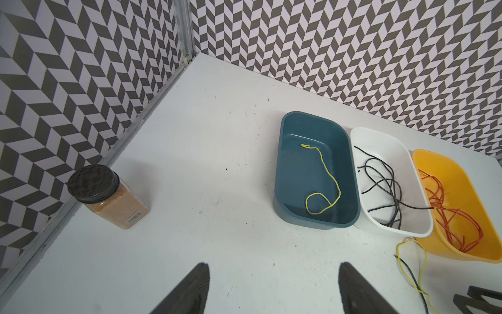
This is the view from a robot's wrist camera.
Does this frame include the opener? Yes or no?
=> No
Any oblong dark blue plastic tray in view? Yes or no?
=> Yes
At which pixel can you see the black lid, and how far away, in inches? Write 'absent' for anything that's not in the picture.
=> (94, 182), 8 inches
